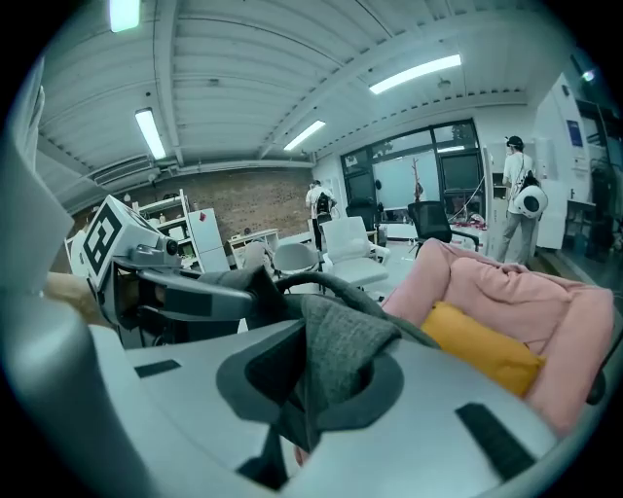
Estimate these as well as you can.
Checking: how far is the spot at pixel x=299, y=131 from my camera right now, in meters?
2.91
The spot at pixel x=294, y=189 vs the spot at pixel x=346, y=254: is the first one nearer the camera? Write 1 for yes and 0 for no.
0
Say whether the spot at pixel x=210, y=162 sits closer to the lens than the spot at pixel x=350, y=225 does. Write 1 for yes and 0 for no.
0
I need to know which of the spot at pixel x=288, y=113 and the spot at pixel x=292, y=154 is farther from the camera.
spot at pixel x=292, y=154
